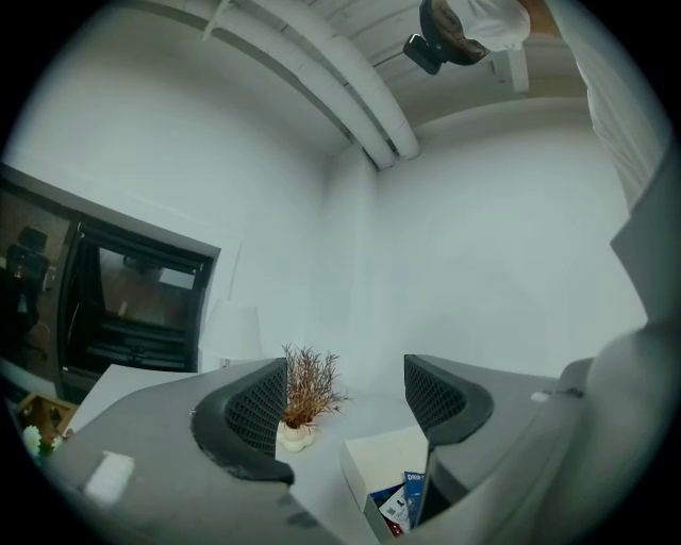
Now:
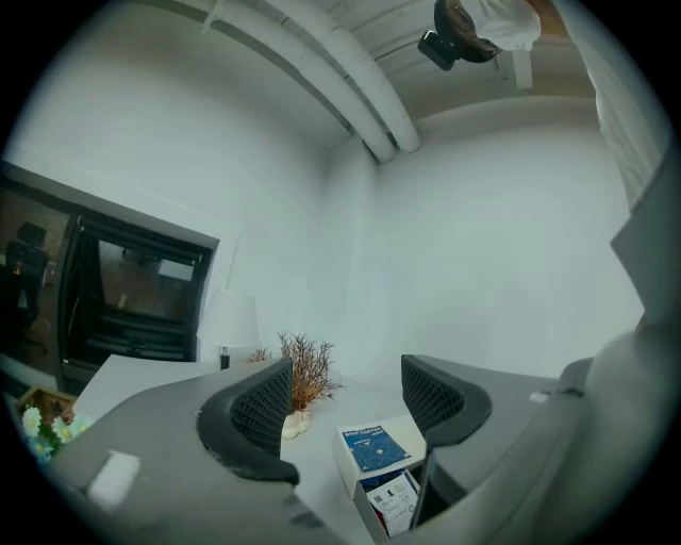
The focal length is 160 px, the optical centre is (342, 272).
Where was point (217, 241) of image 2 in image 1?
[218, 249]
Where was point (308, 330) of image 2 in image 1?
[313, 343]
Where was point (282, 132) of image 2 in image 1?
[282, 140]
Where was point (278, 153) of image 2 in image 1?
[278, 162]
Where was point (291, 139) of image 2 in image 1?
[291, 148]
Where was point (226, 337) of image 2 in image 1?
[228, 349]
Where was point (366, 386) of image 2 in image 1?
[371, 396]
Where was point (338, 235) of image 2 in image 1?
[340, 243]
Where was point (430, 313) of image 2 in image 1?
[434, 320]
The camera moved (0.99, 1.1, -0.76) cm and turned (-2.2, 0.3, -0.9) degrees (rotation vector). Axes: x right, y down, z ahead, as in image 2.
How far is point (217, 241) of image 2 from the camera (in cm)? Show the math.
In image 1: (218, 249)
Lens distortion: too large to triangulate
Depth ≈ 67.9 cm
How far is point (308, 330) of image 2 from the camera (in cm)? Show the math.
In image 1: (313, 343)
Lens distortion: small
Without the rotation = (313, 343) rotated by (2.2, -0.3, 0.9) degrees = (312, 335)
Disparity in y = 335 - 330 = 5 px, too small to triangulate
Depth ≈ 96.5 cm
